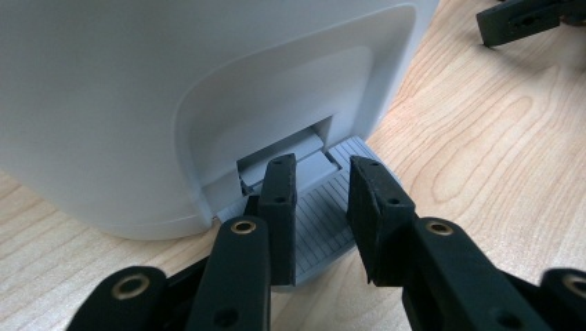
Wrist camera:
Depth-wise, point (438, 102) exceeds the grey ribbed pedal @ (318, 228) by 2.8 inches.
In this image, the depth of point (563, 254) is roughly 4.8 inches.
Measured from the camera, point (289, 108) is 3.3 inches away.
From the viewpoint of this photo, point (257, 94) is 3.0 inches away.
